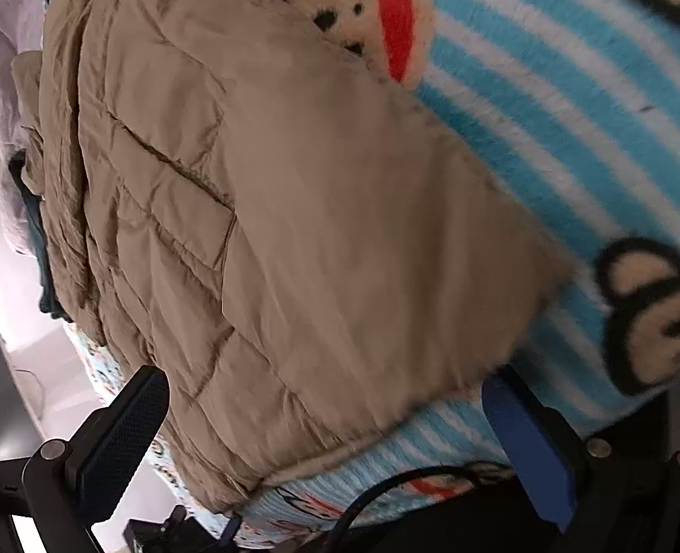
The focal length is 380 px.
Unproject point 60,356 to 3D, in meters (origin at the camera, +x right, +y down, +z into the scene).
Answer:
(-1.402, 0.421, 1.461)

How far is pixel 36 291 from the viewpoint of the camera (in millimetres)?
1568

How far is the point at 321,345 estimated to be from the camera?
12.9 cm

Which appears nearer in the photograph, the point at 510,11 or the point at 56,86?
the point at 510,11

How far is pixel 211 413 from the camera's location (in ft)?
0.695

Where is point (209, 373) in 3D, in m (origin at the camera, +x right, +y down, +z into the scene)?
(-0.073, 0.055, 0.196)

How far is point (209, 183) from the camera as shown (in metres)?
0.146

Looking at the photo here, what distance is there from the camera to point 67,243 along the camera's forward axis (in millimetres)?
347

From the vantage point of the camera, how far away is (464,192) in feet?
0.266

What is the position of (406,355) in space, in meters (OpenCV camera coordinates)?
(0.017, 0.021, 0.095)

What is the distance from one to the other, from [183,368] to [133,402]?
14.2 centimetres

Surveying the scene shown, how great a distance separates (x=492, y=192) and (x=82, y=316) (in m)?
0.578

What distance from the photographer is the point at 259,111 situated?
0.102m

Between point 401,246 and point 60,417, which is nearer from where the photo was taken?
point 401,246

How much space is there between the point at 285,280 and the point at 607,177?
0.104 m

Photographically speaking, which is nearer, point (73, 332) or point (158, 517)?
point (73, 332)

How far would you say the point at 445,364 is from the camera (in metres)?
0.091

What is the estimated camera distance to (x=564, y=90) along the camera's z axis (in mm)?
72

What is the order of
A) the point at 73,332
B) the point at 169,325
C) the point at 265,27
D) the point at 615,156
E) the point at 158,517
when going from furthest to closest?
1. the point at 158,517
2. the point at 73,332
3. the point at 169,325
4. the point at 265,27
5. the point at 615,156

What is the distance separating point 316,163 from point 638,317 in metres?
0.100

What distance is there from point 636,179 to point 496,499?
159 millimetres

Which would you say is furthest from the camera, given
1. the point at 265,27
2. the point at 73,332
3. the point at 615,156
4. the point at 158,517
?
the point at 158,517

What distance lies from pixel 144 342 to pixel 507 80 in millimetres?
317
